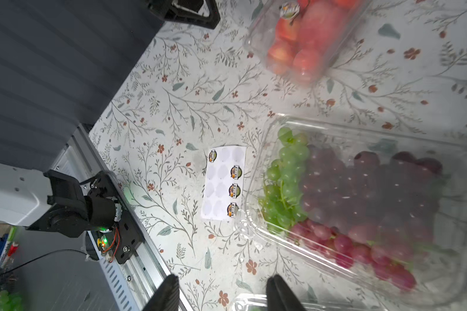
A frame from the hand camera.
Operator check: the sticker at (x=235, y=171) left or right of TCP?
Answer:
Right.
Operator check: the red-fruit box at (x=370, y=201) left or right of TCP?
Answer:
Right.
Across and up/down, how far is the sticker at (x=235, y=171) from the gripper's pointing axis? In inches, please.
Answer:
To center the sticker at (x=235, y=171) on the tool axis, the gripper moves 0.5 inches to the right and 2.2 inches down.
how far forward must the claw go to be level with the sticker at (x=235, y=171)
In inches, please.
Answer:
9.3 inches more.
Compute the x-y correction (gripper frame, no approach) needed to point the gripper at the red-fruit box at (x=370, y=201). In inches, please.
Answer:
Move 5.7 inches to the right and 1.0 inches down.
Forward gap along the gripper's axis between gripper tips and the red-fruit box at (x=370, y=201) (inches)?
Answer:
4.2 inches from the fingertips.
